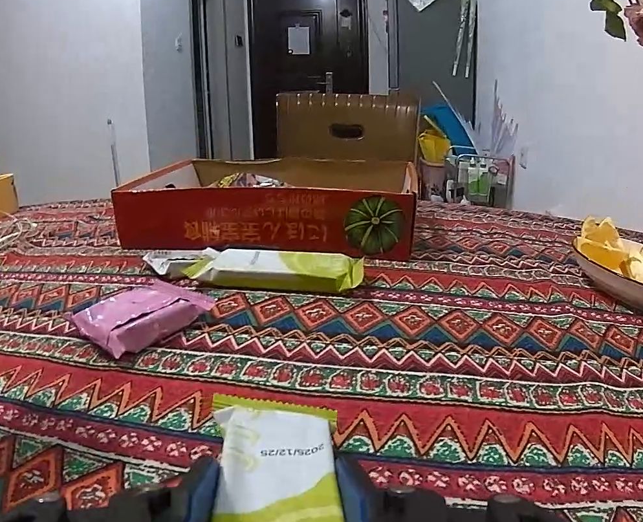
[request] Quick one: depth of the spot at pixel (9, 167)? Report lengths in cm.
[reply] 292 centimetres, roughly.
[request] How far is the spot at pixel (373, 451) from me, looking through this camera? Report lengths in cm.
[reply] The depth is 22 centimetres.
[request] In this picture, how far from the camera is the spot at pixel (553, 319)? Report lengths in cm.
[reply] Roughly 37 centimetres from the viewpoint.
[request] Next, the distance between the spot at pixel (108, 164) and the spot at pixel (370, 4). Report lengths in cm.
[reply] approx 307 centimetres
[request] How far from the camera would you say the spot at pixel (91, 97) is? Report lengths in cm.
[reply] The depth is 271 centimetres.
[request] Please verify whether the lens is less than 700 centimetres from the spot at pixel (349, 10).
[reply] Yes.
[request] Relative to the spot at pixel (108, 164), how far back does the spot at pixel (370, 4) sit? Report lengths in cm.
[reply] It's 147 centimetres farther away.
